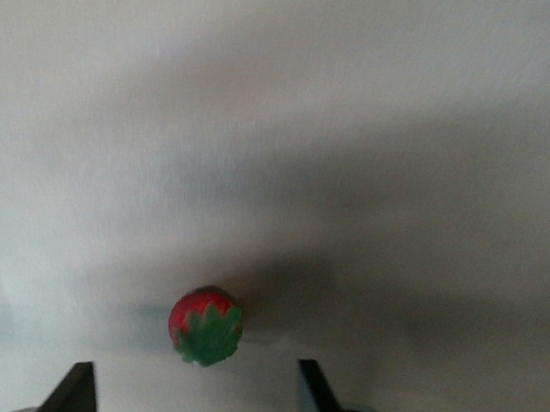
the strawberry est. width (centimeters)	3.3
